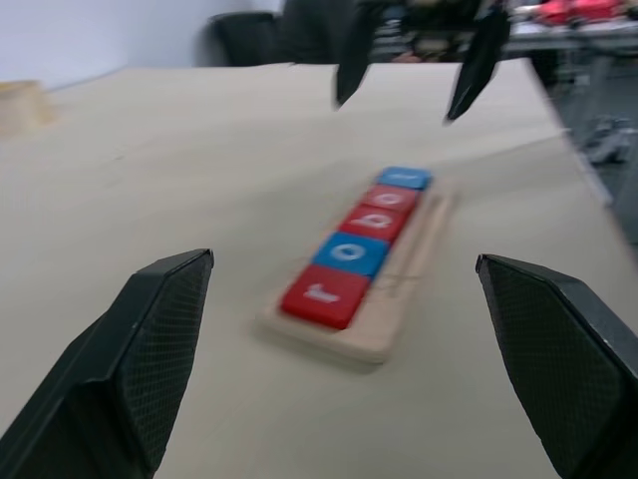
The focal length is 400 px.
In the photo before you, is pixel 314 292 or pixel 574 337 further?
pixel 314 292

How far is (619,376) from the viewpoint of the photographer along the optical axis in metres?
0.06

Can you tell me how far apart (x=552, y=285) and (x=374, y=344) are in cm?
8.3

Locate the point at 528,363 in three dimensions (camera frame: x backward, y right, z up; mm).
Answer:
(-78, 42, -24)

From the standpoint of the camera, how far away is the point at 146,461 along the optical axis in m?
0.07

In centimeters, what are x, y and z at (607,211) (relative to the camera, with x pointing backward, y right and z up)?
(-23.2, 17.3, 1.9)

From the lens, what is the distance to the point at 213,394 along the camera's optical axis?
127 mm

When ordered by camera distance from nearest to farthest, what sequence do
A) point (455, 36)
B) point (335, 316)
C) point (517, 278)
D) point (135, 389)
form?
point (135, 389) → point (517, 278) → point (335, 316) → point (455, 36)

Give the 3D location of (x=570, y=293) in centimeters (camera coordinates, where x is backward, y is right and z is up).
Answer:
(-6.9, 4.5, -0.9)

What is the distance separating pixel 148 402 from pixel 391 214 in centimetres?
17.8

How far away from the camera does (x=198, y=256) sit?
0.302 feet

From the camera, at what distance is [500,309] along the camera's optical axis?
0.09 metres

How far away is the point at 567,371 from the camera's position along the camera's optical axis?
66 millimetres

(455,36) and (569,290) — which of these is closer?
(569,290)

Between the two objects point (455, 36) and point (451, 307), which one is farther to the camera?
point (455, 36)

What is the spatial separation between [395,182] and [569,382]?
203 millimetres

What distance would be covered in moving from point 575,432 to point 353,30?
0.873 ft

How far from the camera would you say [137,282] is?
0.07 meters

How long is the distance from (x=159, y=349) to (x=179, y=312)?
0.01 meters

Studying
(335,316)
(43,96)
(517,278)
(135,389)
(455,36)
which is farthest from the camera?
(43,96)

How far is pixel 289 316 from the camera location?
0.16m

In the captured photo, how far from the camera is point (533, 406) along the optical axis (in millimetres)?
76

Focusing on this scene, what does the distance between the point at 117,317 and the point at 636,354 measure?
0.08 metres
